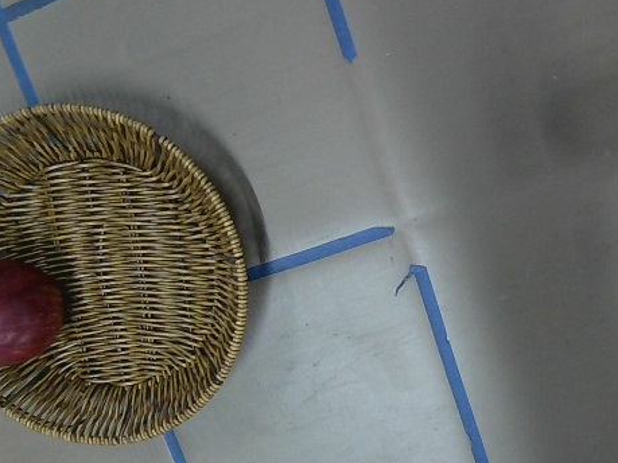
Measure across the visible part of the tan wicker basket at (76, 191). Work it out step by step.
Actual span ≈ 24.9 cm
Edge pixels: (90, 108), (90, 442)
Span in pixels = 442 - 108 = 334 px
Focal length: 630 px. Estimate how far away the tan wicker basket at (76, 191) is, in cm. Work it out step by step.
Distance = focal length · actual span / span in pixels = 630 · 24.9 / 334 = 47.0 cm
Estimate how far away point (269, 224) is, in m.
0.47
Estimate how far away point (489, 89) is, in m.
0.43
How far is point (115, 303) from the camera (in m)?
0.48
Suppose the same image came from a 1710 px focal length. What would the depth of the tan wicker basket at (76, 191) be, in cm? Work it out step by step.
Distance = focal length · actual span / span in pixels = 1710 · 24.9 / 334 = 127.5 cm
